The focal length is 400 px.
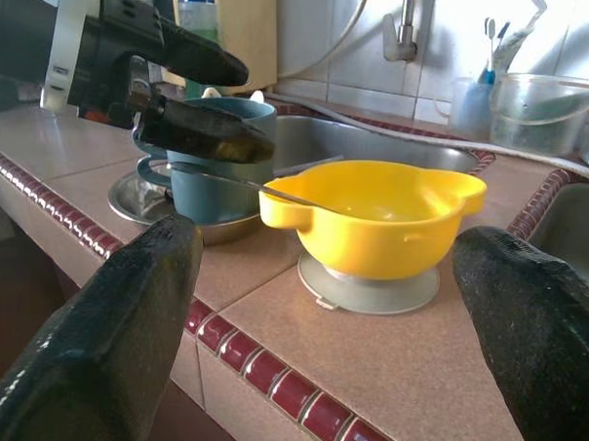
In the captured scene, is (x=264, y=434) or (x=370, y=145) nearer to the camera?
(x=264, y=434)

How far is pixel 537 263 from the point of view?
7.3cm

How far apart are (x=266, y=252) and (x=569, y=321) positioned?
0.792 feet

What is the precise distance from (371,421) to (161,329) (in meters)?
0.139

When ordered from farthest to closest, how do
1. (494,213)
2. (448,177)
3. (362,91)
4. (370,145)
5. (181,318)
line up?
(362,91), (370,145), (494,213), (448,177), (181,318)

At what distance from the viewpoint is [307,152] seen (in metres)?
0.744

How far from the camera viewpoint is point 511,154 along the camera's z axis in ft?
1.647

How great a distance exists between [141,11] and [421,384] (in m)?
0.227

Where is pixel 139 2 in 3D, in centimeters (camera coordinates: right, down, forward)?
(-7.5, -10.7, 18.9)

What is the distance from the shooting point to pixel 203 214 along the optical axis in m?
0.281

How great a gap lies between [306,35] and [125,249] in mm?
792

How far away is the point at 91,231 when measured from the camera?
317 mm

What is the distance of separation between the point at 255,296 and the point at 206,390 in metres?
0.064

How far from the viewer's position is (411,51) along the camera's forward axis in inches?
24.93

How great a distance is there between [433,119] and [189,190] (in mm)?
522

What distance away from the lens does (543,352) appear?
65 millimetres

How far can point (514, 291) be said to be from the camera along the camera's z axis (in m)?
0.073

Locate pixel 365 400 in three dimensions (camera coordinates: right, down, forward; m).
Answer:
(0.033, 0.085, 0.185)

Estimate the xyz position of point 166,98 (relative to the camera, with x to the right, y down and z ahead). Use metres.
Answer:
(-0.063, -0.060, 0.192)

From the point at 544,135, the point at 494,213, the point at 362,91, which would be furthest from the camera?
the point at 362,91

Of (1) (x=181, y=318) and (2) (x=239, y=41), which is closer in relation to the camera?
(1) (x=181, y=318)

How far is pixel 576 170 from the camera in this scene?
18.22 inches

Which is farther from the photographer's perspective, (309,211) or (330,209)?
(330,209)
